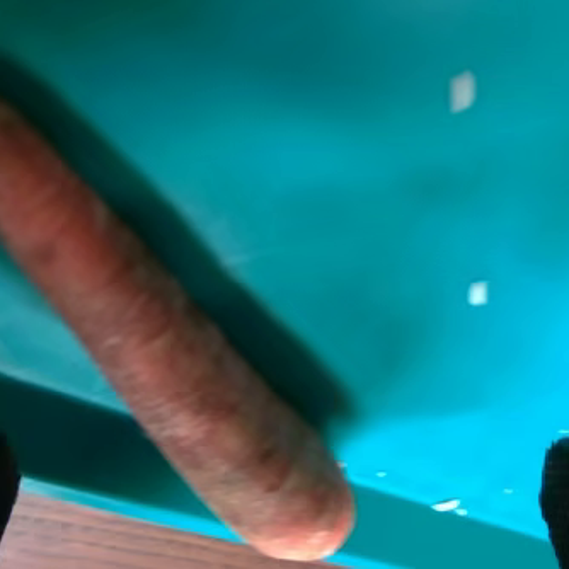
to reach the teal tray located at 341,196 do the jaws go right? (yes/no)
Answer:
Yes
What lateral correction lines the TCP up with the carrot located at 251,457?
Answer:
Left: 0.005 m
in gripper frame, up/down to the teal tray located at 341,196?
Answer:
Up: 0.037 m
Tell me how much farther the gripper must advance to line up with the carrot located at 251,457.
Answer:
0.009 m
